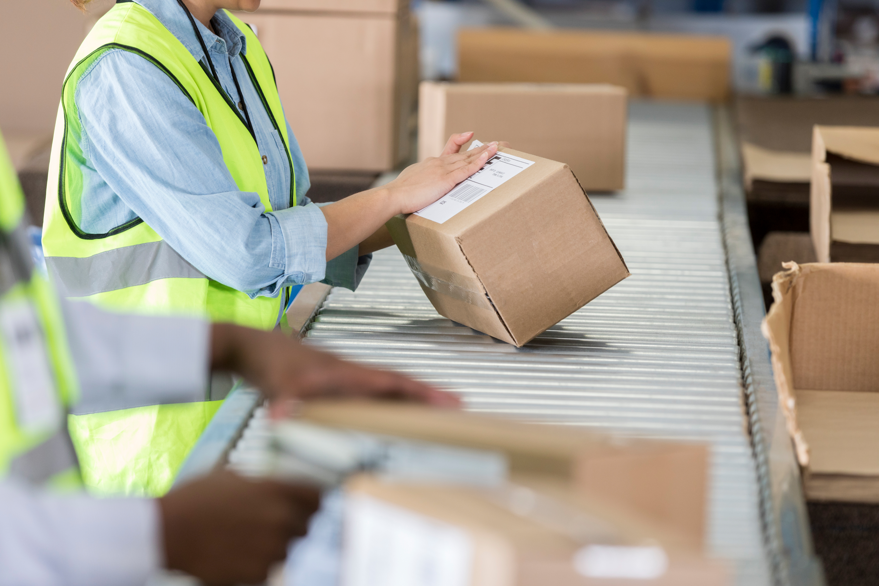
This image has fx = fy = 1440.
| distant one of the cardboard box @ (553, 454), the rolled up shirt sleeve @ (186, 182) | the rolled up shirt sleeve |
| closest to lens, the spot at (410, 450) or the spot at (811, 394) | the spot at (410, 450) |
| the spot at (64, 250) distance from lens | 1.69 m |
